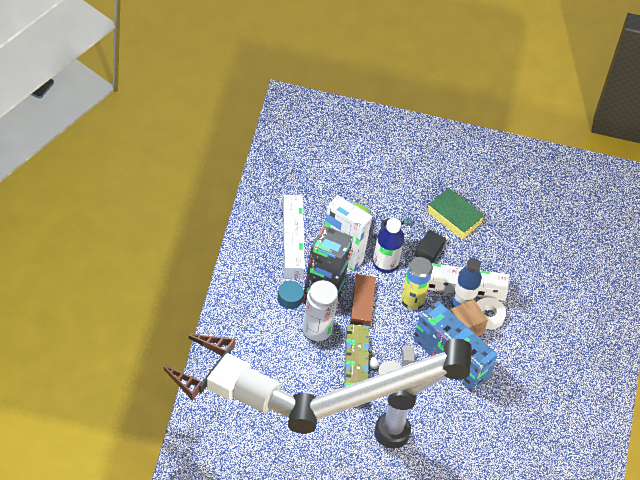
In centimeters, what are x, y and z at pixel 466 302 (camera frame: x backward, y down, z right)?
(-435.3, 13.6, 31.8)

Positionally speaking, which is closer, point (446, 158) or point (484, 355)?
point (484, 355)

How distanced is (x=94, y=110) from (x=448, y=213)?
4.450 feet

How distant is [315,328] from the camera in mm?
4281

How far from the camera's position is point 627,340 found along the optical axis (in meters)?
4.408

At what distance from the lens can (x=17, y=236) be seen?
5.218 meters

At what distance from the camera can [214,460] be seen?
4.128m

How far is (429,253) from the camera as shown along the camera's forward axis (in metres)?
4.458

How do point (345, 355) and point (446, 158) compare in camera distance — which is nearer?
point (345, 355)

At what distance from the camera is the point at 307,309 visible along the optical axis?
4.255 metres

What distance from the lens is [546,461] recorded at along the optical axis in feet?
13.797

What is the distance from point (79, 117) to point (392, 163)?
1.179 metres

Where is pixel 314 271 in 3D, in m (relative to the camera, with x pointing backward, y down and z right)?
(-4.272, 0.067, -0.012)

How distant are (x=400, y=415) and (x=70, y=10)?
1774 mm

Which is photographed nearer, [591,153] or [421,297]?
[421,297]

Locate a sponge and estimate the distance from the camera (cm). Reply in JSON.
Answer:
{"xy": [455, 213], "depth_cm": 452.8}

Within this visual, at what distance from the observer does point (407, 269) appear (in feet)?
14.185

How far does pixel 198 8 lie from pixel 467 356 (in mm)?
2120

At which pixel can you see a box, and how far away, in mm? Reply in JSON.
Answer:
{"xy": [356, 354], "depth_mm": 4270}
